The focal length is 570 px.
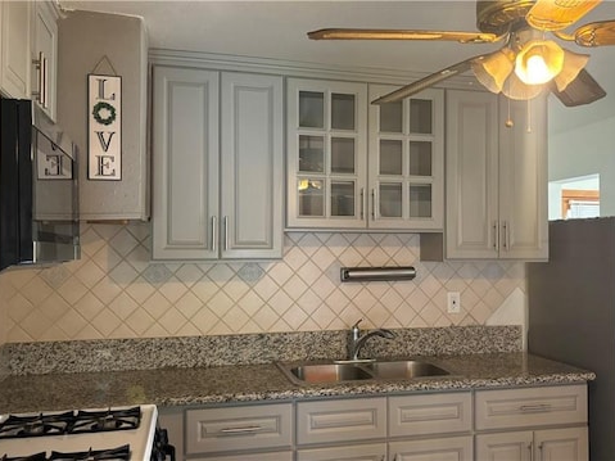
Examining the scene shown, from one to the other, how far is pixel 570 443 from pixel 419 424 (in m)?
0.76

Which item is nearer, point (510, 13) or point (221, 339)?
point (510, 13)

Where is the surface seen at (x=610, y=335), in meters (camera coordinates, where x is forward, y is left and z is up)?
(2.52, -1.37, -0.48)

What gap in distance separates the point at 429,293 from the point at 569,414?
2.96 ft

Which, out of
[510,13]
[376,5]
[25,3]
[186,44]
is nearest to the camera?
[510,13]

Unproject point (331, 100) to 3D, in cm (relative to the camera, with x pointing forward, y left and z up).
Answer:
(275, -12, 62)

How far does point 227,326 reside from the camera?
2836mm

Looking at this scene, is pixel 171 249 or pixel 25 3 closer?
pixel 25 3

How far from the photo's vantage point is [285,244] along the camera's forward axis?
2912mm

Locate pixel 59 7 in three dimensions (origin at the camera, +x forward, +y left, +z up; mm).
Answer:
(2142, 903, 816)

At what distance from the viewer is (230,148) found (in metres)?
2.59

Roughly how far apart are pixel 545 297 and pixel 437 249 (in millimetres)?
674

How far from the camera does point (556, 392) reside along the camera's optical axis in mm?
2544

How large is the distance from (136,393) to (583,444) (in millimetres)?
1993

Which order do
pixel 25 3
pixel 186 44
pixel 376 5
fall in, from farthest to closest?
pixel 186 44 > pixel 376 5 > pixel 25 3

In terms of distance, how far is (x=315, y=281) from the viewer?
9.66 ft

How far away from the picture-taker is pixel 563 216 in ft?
16.1

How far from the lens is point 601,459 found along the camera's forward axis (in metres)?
2.57

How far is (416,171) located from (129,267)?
1465 millimetres

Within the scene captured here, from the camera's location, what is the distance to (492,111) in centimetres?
289

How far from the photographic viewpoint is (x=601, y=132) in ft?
12.7

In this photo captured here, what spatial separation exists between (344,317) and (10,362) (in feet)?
5.09

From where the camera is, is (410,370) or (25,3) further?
(410,370)
